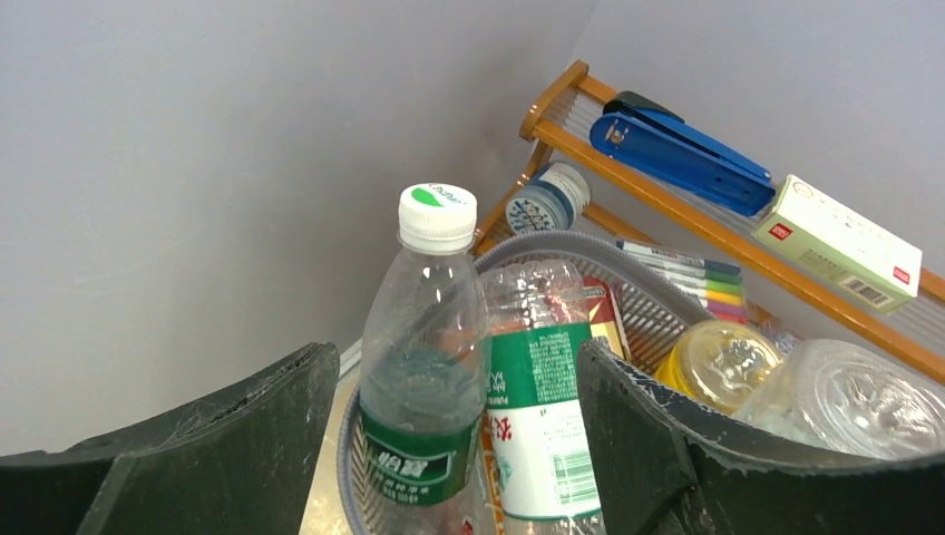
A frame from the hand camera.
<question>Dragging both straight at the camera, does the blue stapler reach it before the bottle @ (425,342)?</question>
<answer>No.</answer>
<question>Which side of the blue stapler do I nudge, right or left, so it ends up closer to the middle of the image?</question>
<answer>Right.</answer>
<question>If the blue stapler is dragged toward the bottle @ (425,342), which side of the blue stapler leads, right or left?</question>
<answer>Left.</answer>
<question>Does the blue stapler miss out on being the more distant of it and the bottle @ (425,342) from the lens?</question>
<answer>No.</answer>
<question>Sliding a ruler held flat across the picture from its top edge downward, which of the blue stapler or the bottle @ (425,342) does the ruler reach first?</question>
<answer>The blue stapler.</answer>
